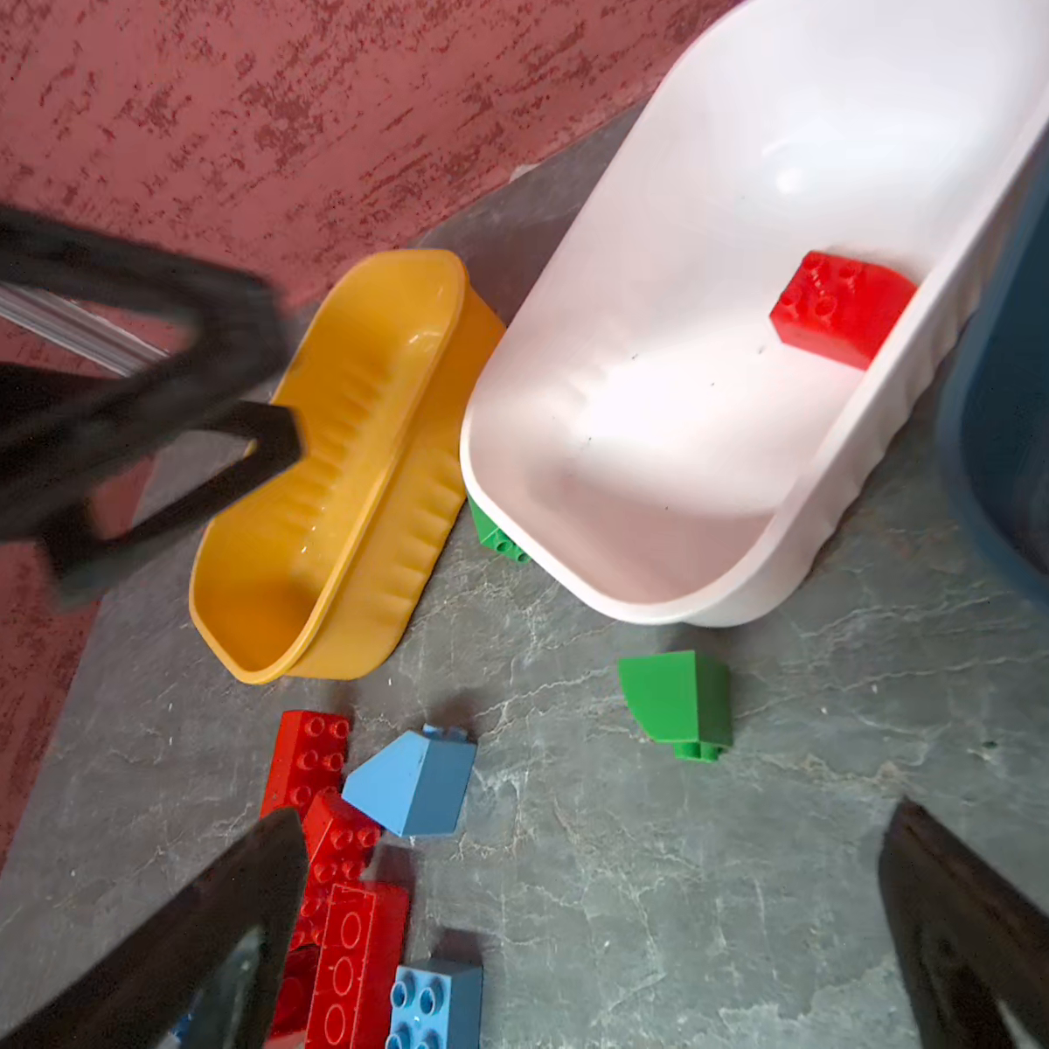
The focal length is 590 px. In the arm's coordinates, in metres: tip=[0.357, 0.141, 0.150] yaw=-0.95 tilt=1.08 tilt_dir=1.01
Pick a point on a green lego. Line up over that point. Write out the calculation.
Green lego: at (678, 683)
Going straight down, the gripper lands at: (818, 843)
Offset right in the image ~ -0.029 m
Offset up in the image ~ 0.047 m
Image right, in the arm's axes = (cos(yaw), sin(yaw)) = (cos(-0.95), sin(-0.95)) = (0.582, -0.813)
Image up, in the arm's axes = (-sin(yaw), cos(yaw)) = (0.813, 0.582)
Move = offset right * image right + offset up * image up = -0.029 * (0.582, -0.813) + 0.047 * (0.813, 0.582) = (0.021, 0.051) m
New position = tip + move = (0.357, 0.141) + (0.021, 0.051) = (0.378, 0.192) m
Length of the move = sqrt(0.021**2 + 0.051**2) = 0.055 m
Lined up already (within 0.02 m)? 0.055 >= 0.02, so no
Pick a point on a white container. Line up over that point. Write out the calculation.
White container: at (673, 449)
Going straight down, the gripper lands at: (818, 843)
Offset right in the image ~ -0.035 m
Offset up in the image ~ 0.153 m
Image right, in the arm's axes = (cos(yaw), sin(yaw)) = (cos(-0.95), sin(-0.95)) = (0.582, -0.813)
Image up, in the arm's axes = (-sin(yaw), cos(yaw)) = (0.813, 0.582)
Move = offset right * image right + offset up * image up = -0.035 * (0.582, -0.813) + 0.153 * (0.813, 0.582) = (0.104, 0.118) m
New position = tip + move = (0.357, 0.141) + (0.104, 0.118) = (0.461, 0.259) m
Length of the move = sqrt(0.104**2 + 0.118**2) = 0.157 m
Lined up already (within 0.02 m)? 0.157 >= 0.02, so no
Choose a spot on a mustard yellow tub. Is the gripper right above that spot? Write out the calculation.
Mustard yellow tub: at (317, 555)
Going straight down, the gripper lands at: (818, 843)
Offset right in the image ~ -0.311 m
Offset up in the image ~ 0.171 m
Image right, in the arm's axes = (cos(yaw), sin(yaw)) = (cos(-0.95), sin(-0.95)) = (0.582, -0.813)
Image up, in the arm's axes = (-sin(yaw), cos(yaw)) = (0.813, 0.582)
Move = offset right * image right + offset up * image up = -0.311 * (0.582, -0.813) + 0.171 * (0.813, 0.582) = (-0.042, 0.352) m
New position = tip + move = (0.357, 0.141) + (-0.042, 0.352) = (0.315, 0.493) m
Length of the move = sqrt((-0.042)**2 + 0.352**2) = 0.354 m
Lined up (within 0.02 m)? 0.354 >= 0.02, so no
